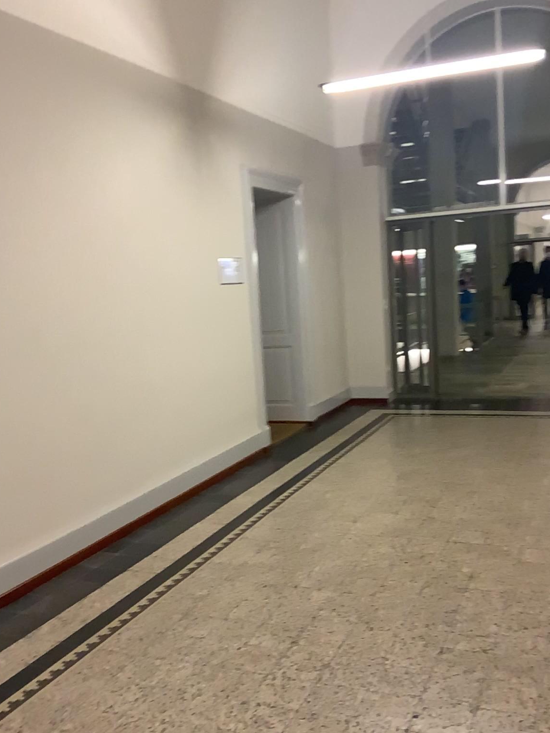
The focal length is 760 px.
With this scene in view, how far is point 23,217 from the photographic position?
4.02m

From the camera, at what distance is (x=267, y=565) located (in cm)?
407

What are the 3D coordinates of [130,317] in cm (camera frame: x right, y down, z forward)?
(-92, -31, 490)

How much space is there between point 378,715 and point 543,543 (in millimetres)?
1839

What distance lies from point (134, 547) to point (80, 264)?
1.69 m

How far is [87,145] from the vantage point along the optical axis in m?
4.54

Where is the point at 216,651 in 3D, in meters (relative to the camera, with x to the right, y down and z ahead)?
(-0.24, 1.18, 3.17)

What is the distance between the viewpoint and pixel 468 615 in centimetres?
334

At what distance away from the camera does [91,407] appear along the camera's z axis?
4.53m

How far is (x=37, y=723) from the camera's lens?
273cm

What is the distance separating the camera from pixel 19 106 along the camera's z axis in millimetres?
4003

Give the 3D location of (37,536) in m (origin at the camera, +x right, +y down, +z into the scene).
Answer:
(-1.26, 0.91, 4.08)

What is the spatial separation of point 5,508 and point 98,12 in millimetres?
2983

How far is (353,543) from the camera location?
14.1ft

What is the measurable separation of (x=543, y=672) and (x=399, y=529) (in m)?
1.69

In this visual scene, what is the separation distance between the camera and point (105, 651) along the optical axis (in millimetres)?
3231
